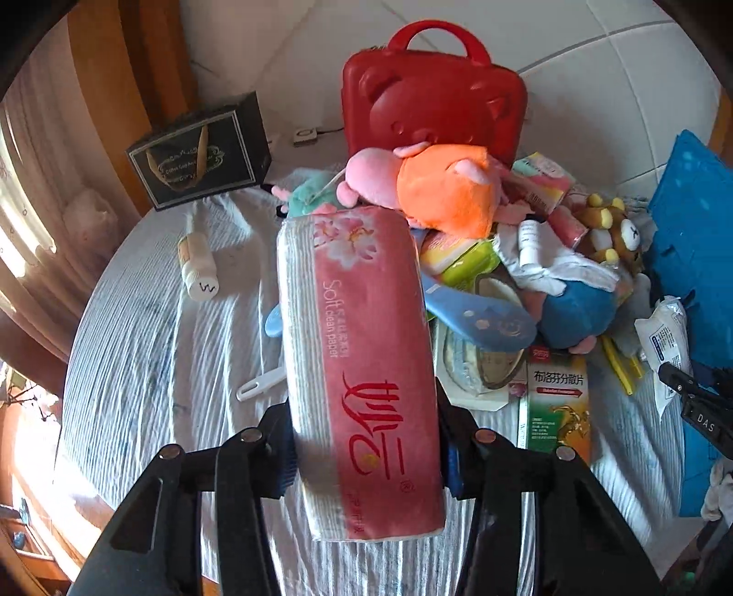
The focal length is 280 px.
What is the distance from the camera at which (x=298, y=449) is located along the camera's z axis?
81 millimetres

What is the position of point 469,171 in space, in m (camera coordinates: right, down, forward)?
(0.089, -0.119, 0.208)

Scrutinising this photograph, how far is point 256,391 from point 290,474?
204mm

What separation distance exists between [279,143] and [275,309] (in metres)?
0.507

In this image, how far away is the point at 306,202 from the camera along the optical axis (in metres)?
0.315

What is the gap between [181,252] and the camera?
32.4 cm

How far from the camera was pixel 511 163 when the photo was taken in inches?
14.26

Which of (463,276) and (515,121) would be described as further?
(515,121)

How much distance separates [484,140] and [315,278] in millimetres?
393

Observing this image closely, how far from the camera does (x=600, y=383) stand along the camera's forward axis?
24.3 centimetres

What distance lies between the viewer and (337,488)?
0.249 feet

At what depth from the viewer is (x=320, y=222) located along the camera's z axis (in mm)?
93

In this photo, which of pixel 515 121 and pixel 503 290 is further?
pixel 515 121

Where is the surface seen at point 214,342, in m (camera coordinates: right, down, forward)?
(-0.180, 0.038, 0.300)

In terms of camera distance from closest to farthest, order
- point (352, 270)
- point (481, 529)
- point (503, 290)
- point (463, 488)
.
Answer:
point (481, 529) → point (463, 488) → point (352, 270) → point (503, 290)

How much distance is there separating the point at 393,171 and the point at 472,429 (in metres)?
0.256

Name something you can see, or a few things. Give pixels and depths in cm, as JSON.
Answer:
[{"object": "pink tissue pack", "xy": [358, 349], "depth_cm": 8.3}, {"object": "black box", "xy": [202, 151], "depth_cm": 37.9}, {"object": "red bear-shaped case", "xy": [431, 96], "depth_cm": 30.0}, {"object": "small white bottle", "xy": [197, 262], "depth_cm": 31.1}]

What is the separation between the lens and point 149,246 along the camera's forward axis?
0.412m
